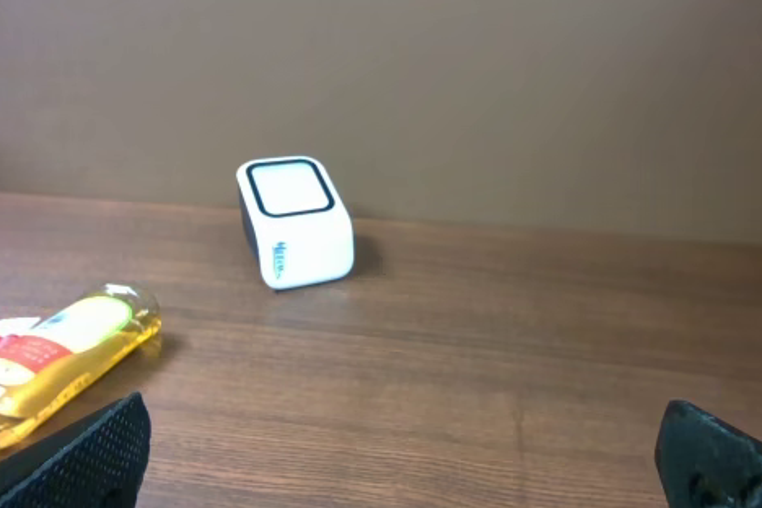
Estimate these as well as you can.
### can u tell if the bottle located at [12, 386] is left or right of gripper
I'm going with left.

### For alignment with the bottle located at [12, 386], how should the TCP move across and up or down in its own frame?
Go 22.8 cm left and 13.6 cm down.

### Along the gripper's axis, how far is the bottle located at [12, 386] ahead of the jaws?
About 16.5 cm, forward only.

